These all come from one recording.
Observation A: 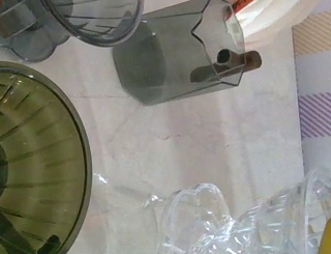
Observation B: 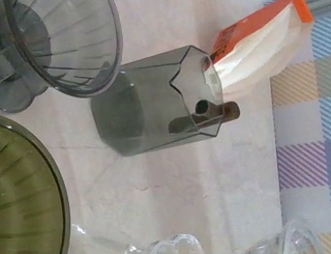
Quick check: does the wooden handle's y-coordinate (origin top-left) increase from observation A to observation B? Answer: Yes.
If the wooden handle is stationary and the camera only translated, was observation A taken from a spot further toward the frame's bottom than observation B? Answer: Yes.
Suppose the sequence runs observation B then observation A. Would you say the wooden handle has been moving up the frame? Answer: Yes.
